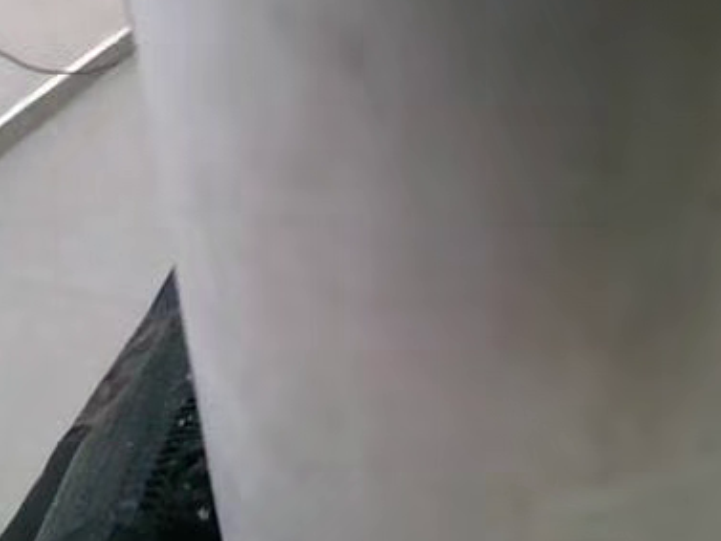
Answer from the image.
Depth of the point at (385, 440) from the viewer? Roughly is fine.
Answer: 2 in.
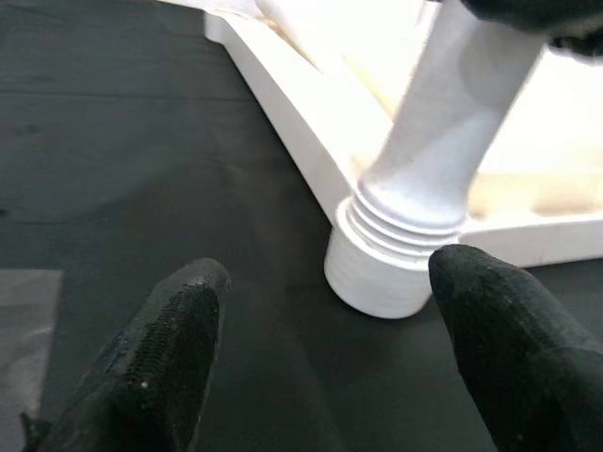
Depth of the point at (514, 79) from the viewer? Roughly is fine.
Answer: 5 in.
